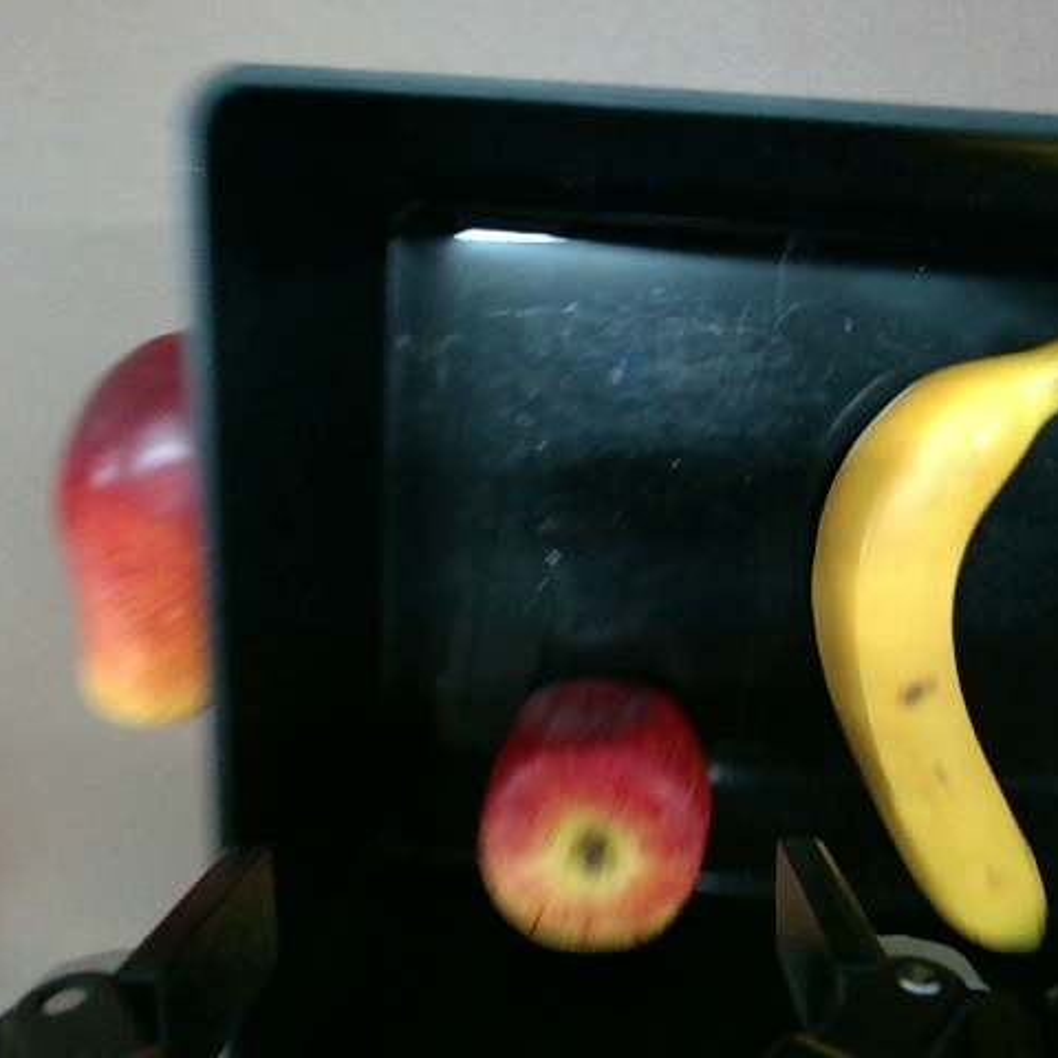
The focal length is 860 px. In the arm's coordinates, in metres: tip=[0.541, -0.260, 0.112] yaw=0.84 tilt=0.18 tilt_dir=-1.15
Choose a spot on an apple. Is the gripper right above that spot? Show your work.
Apple: at (596, 814)
Going straight down, the gripper lands at: (579, 639)
Offset right in the picture ~ 0.009 m
Offset up in the picture ~ -0.024 m
Picture right, in the arm's axes = (cos(yaw), sin(yaw)) = (cos(0.84), sin(0.84)) = (0.667, 0.745)
Picture up, in the arm's axes = (-sin(yaw), cos(yaw)) = (-0.745, 0.667)
Move = offset right * picture right + offset up * picture up = 0.009 * (0.667, 0.745) + (-0.024) * (-0.745, 0.667) = (0.024, -0.009) m
New position = tip + move = (0.541, -0.260) + (0.024, -0.009) = (0.565, -0.269) m
Length of the move = sqrt(0.024**2 + (-0.009)**2) = 0.026 m
Lined up (within 0.02 m)? 0.026 >= 0.02, so no
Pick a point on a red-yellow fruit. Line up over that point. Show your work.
Red-yellow fruit: at (137, 532)
Going straight down, the gripper lands at: (579, 639)
Offset right in the picture ~ -0.110 m
Offset up in the picture ~ 0.049 m
Picture right, in the arm's axes = (cos(yaw), sin(yaw)) = (cos(0.84), sin(0.84)) = (0.667, 0.745)
Picture up, in the arm's axes = (-sin(yaw), cos(yaw)) = (-0.745, 0.667)
Move = offset right * picture right + offset up * picture up = -0.110 * (0.667, 0.745) + 0.049 * (-0.745, 0.667) = (-0.110, -0.049) m
New position = tip + move = (0.541, -0.260) + (-0.110, -0.049) = (0.431, -0.309) m
Length of the move = sqrt((-0.110)**2 + (-0.049)**2) = 0.120 m
Lined up to begin with (within 0.02 m)? 0.120 >= 0.02, so no
